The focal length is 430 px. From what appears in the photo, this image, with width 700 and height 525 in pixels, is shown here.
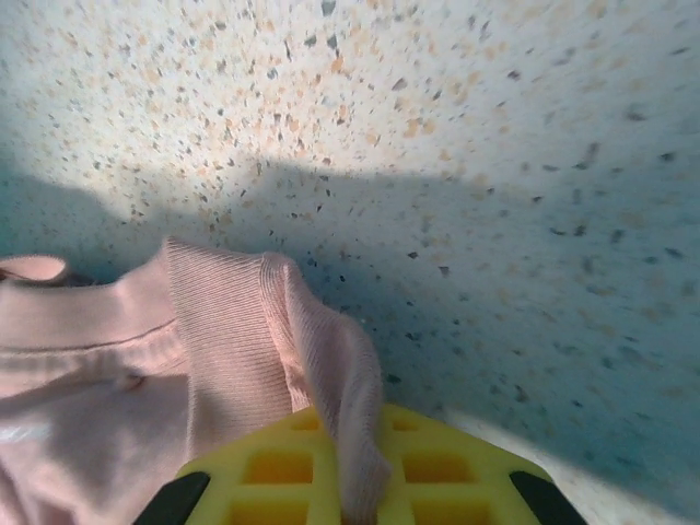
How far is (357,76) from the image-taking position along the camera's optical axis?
0.346 ft

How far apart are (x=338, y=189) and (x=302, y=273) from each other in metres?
0.026

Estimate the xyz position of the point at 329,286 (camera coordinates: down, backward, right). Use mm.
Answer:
(5, -115, -6)

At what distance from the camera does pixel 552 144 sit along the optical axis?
86 millimetres

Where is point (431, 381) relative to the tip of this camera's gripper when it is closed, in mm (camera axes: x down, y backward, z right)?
(-7, -10, 18)

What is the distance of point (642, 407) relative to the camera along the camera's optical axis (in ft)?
0.270

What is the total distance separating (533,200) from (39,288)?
0.148 metres

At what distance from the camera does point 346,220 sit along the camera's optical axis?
0.364 feet

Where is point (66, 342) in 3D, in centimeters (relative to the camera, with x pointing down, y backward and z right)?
(2.4, -13.5, -9.1)

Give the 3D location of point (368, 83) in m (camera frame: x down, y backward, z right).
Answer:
(-0.045, -0.104, 0.004)

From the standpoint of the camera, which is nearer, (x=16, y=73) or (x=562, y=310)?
(x=562, y=310)

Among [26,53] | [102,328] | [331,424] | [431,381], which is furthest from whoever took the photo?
[26,53]

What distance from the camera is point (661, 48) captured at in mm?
76

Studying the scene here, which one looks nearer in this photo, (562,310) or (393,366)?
(562,310)

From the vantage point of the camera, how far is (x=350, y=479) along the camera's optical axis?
0.061 metres

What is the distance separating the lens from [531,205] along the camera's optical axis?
0.292 ft

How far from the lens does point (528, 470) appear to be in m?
0.063

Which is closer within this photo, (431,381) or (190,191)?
(431,381)

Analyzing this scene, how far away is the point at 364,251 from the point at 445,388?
3.9 centimetres

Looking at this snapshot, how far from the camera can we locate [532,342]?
0.091 m

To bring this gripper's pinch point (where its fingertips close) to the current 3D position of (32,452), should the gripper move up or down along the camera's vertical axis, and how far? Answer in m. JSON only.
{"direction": "down", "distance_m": 0.022}

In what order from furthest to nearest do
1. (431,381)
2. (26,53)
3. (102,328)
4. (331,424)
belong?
1. (26,53)
2. (102,328)
3. (431,381)
4. (331,424)

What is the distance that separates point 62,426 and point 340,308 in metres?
0.096

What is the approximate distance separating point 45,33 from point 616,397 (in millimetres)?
229

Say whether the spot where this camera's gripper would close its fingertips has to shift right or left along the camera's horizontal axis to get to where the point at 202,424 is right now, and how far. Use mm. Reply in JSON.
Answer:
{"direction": "left", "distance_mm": 39}

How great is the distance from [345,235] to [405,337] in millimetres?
30

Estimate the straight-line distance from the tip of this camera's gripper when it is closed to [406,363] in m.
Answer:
0.021
